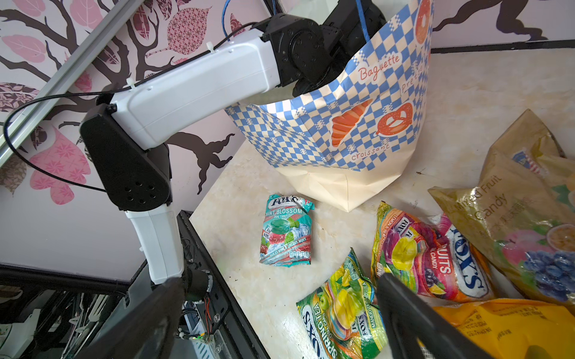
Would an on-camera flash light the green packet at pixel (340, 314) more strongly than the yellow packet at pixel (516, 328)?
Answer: no
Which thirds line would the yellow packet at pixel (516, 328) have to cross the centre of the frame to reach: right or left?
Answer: left
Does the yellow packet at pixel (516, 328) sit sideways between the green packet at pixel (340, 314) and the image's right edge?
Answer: yes
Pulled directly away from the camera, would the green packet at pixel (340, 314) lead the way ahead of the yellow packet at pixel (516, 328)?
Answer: yes
